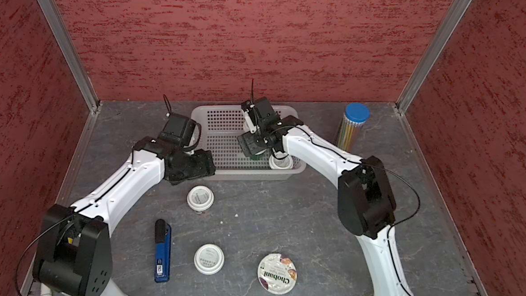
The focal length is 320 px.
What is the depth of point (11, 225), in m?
0.81
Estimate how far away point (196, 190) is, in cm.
91.3
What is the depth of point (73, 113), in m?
1.15
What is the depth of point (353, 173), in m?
0.58
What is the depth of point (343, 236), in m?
0.92
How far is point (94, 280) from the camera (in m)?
0.46
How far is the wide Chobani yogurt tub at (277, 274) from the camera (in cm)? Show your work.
Opposite edges: (257, 274), (297, 274)
Physical span ≈ 9.8 cm
Span in pixels = 297 - 257 = 40 px
Depth = focal length * physical span / span in pixels = 320 * 9.8 / 40 = 78.4 cm
